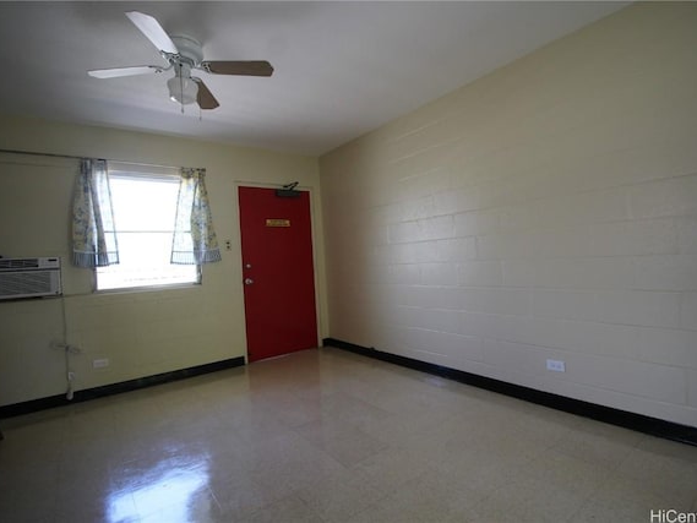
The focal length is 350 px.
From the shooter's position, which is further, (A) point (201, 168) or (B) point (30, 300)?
(A) point (201, 168)

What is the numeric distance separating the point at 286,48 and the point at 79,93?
1.83 meters

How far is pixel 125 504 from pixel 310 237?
358cm

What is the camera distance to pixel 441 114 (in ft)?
10.8

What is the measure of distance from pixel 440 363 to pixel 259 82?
3.05 m

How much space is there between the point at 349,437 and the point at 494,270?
69.5 inches

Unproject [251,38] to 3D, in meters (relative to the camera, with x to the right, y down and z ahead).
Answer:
(-0.64, -1.48, 2.31)

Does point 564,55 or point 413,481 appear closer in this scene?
point 413,481

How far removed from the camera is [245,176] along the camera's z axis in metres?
4.44

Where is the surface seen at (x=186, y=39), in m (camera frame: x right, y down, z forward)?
(-1.03, -1.42, 2.24)

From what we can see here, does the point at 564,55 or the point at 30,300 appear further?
the point at 30,300

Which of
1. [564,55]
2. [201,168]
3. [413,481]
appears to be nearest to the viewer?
[413,481]

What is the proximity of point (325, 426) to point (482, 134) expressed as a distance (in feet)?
8.88

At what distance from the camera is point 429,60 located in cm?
264

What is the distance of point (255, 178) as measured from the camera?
4.52 m

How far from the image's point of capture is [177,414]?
9.88ft

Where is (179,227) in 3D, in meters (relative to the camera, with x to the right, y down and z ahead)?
(-1.89, -0.38, 3.94)

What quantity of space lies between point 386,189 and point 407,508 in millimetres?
3042

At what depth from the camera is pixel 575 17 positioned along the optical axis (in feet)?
7.25

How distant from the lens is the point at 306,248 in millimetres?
4951

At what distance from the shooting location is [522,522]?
154cm

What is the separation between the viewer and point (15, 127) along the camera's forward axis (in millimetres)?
3246

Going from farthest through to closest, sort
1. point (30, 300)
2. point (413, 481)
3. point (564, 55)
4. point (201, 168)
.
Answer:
point (201, 168), point (30, 300), point (564, 55), point (413, 481)
